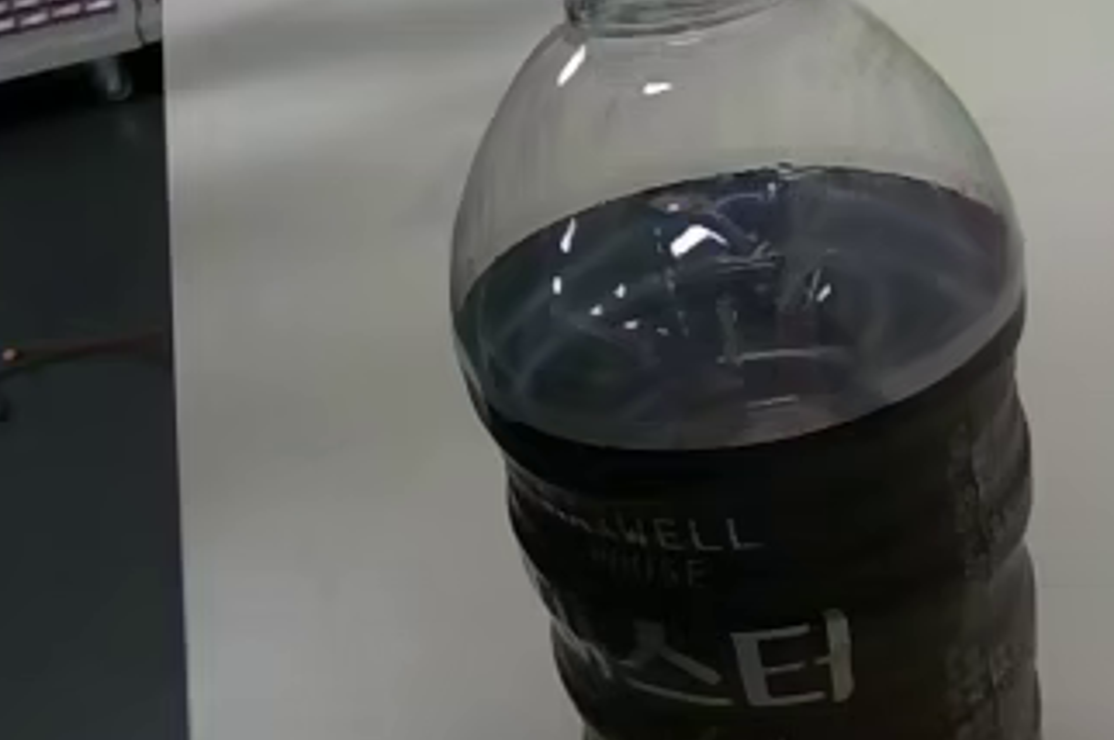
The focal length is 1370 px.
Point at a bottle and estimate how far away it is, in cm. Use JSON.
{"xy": [738, 326], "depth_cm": 14.2}
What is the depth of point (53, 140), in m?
3.237
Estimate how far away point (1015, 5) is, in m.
0.591
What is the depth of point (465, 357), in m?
0.158
